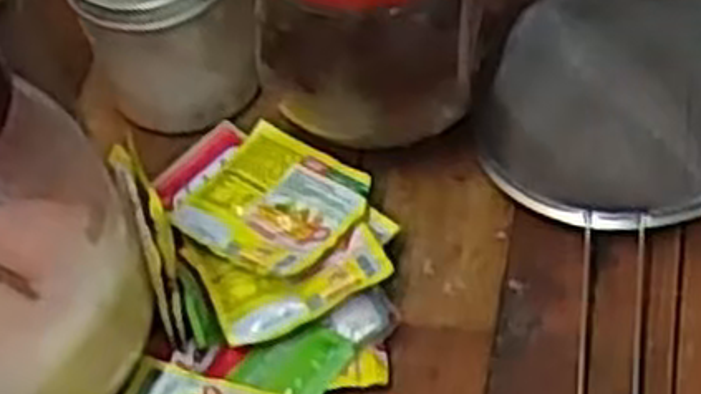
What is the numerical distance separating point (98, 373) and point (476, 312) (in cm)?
17.9

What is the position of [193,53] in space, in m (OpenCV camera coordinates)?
(-0.082, -0.075, 0.657)

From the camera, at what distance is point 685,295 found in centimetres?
59.9

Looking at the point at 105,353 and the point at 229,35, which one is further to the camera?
the point at 229,35

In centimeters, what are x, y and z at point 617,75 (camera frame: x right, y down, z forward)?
(14.0, -6.4, 64.9)

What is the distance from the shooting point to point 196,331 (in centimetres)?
58.8

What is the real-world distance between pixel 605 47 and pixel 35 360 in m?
0.33

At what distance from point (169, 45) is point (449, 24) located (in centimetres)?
15.2

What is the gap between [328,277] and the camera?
1.987ft

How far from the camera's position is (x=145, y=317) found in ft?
1.93

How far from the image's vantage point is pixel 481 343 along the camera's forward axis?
600 mm

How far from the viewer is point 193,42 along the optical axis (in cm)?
65.2

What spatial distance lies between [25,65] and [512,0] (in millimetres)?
276

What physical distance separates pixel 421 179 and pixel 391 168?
17mm

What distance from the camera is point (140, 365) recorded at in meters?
0.60

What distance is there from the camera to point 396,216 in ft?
2.12

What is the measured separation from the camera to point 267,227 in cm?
62.3

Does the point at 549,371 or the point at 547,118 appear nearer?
the point at 549,371

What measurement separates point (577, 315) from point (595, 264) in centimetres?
3.0

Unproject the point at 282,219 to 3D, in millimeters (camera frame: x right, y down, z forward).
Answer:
(-34, 11, 626)
